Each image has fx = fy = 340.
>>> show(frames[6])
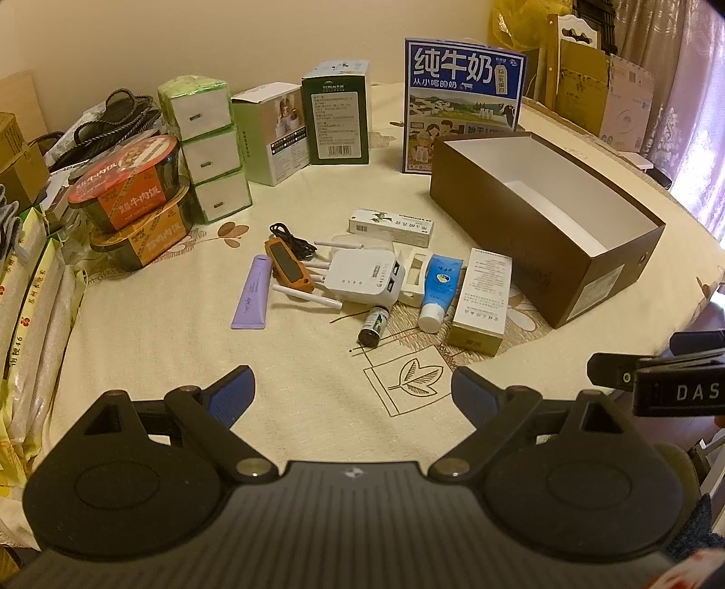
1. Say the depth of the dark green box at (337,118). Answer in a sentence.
I'd say 0.636 metres.
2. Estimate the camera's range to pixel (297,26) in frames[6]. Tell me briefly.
Maybe 0.968 metres.
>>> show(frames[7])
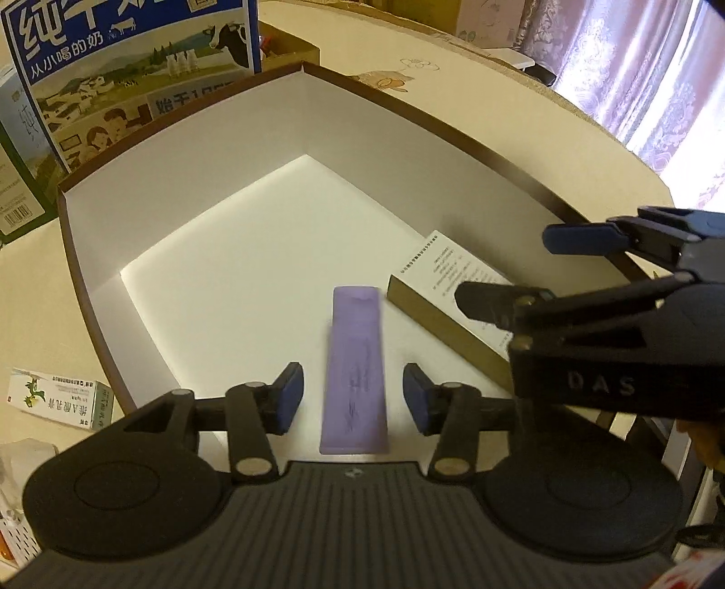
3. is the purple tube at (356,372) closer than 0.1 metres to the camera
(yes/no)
no
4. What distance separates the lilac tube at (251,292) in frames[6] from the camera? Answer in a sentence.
That's 0.427 metres.
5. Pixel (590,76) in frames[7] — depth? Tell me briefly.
0.954 metres.
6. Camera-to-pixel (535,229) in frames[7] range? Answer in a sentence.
It's 0.204 metres away.
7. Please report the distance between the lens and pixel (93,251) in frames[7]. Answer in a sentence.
Its depth is about 0.215 metres.
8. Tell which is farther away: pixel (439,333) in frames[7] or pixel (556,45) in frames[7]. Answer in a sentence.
Pixel (556,45) in frames[7] is more distant.
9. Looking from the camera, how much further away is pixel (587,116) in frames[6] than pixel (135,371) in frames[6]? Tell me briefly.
Roughly 0.583 metres.
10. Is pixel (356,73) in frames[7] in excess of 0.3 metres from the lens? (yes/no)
yes
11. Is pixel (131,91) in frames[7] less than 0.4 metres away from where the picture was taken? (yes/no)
yes
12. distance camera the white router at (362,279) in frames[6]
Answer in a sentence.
The depth is 0.382 metres.
